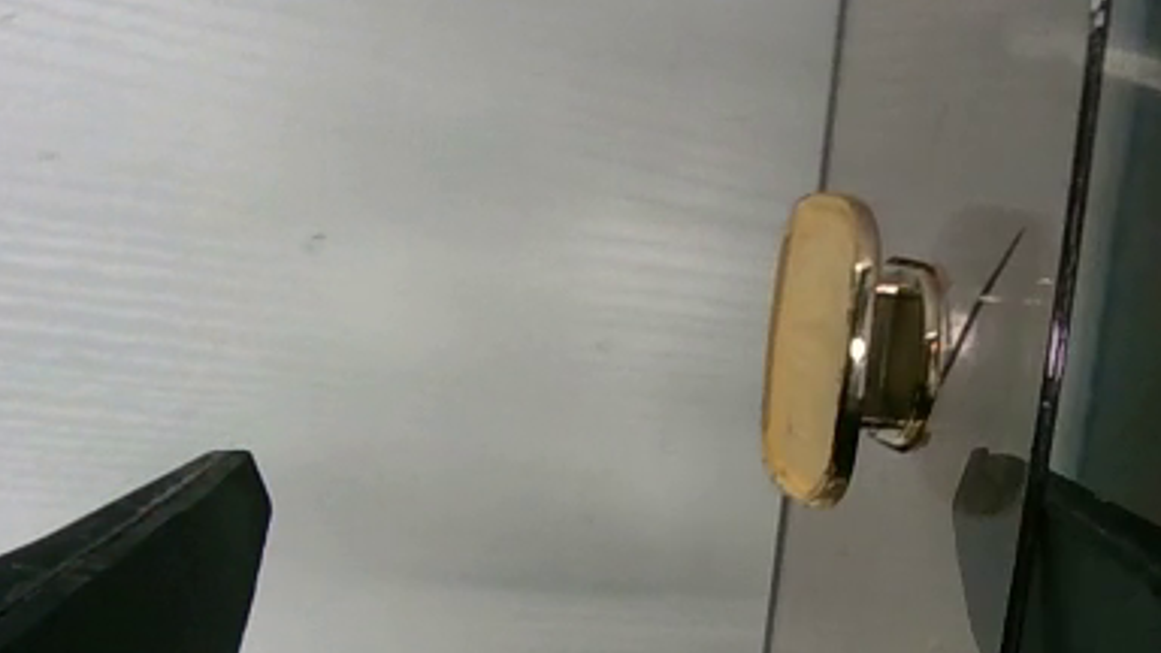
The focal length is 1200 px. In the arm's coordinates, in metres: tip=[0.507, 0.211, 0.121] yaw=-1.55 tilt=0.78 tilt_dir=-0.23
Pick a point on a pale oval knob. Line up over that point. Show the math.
Pale oval knob: at (814, 352)
Spot straight below the gripper: (489, 358)
Gap right in the picture ≈ 0.024 m
Gap up in the picture ≈ 0.016 m
Picture right, in the arm's axes = (cos(yaw), sin(yaw)) = (cos(-1.55), sin(-1.55)) = (0.021, -1.000)
Picture up, in the arm's axes = (-sin(yaw), cos(yaw)) = (1.000, 0.021)
Move = gap right × picture right + gap up × picture up = 0.024 × (0.021, -1.000) + 0.016 × (1.000, 0.021) = (0.017, -0.024) m
Target = tip + move = (0.507, 0.211) + (0.017, -0.024) = (0.524, 0.187) m
Length of the move = √(0.017² + (-0.024)²) = 0.029 m
Already lined up (within 0.02 m)? 0.029 ≥ 0.02, so no
